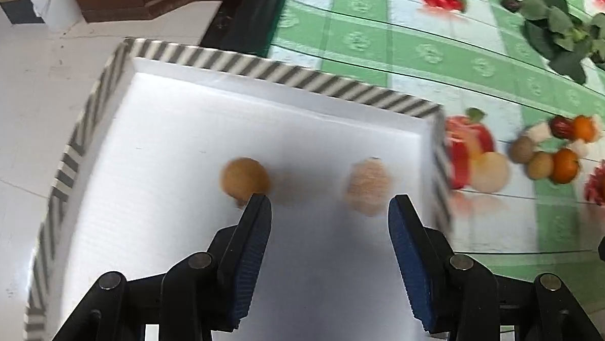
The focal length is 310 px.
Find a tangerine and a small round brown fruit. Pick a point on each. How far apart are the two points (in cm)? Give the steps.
Tangerine: pixel (565, 160), depth: about 21.0 cm
Small round brown fruit: pixel (243, 178), depth: about 16.6 cm
Gap across the image: about 24.8 cm
Depth gap = 21.0 - 16.6 = 4.4 cm
Total distance = sqrt(gap across the image^2 + depth gap^2) = sqrt(24.8^2 + 4.4^2) = 25.2 cm
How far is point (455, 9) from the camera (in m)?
0.32
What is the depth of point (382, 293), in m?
0.17
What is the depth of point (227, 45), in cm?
24.3
